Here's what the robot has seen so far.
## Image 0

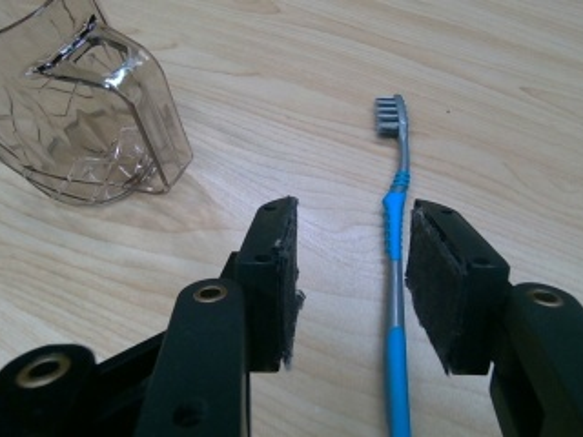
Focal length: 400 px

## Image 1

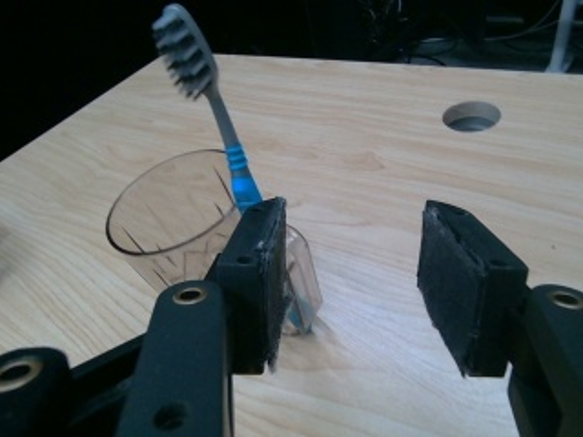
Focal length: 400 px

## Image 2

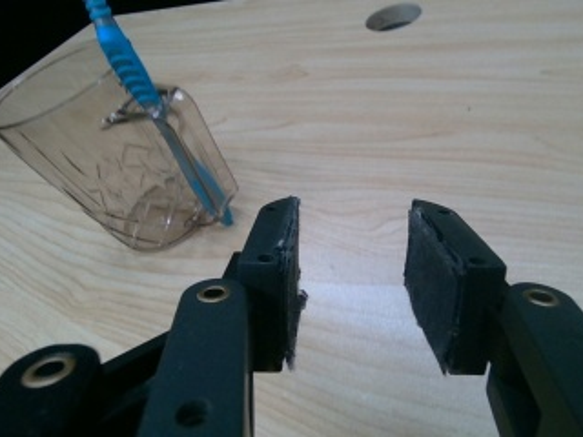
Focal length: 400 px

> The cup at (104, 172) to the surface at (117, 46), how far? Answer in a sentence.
The vector from the cup at (104, 172) to the surface at (117, 46) has a length of 0.060 meters.
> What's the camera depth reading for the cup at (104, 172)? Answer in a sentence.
From the viewpoint of this photo, the cup at (104, 172) is 0.200 meters away.
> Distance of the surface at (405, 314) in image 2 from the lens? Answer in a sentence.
The z-distance from the camera to the surface at (405, 314) in image 2 is 0.167 meters.
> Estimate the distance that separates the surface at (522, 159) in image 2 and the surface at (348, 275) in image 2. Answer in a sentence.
The straight-line distance between the surface at (522, 159) in image 2 and the surface at (348, 275) in image 2 is 0.110 meters.
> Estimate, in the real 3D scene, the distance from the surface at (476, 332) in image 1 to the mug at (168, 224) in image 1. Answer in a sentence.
A string stretched from the surface at (476, 332) in image 1 to the mug at (168, 224) in image 1 would measure 0.212 meters.
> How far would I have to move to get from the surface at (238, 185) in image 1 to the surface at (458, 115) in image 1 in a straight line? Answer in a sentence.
The straight-line distance between the surface at (238, 185) in image 1 and the surface at (458, 115) in image 1 is 0.283 meters.
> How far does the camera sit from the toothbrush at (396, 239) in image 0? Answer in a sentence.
The depth of the toothbrush at (396, 239) in image 0 is 0.182 meters.
